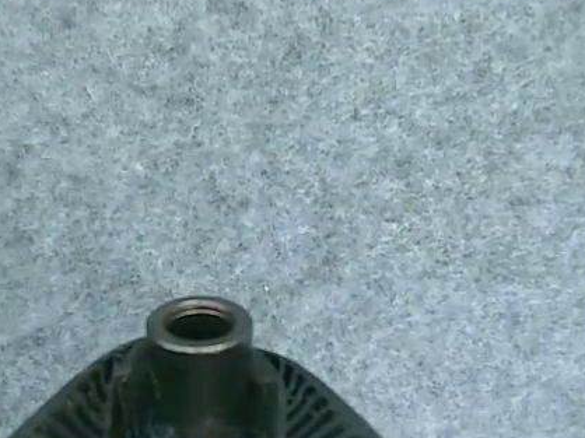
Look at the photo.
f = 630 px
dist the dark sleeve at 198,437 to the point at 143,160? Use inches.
3 inches

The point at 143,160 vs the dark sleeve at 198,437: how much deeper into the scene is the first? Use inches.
2 inches

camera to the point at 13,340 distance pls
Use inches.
6 inches

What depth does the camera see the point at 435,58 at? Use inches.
7 inches

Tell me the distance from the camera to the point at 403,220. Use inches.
6 inches

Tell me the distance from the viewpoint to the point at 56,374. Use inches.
6 inches

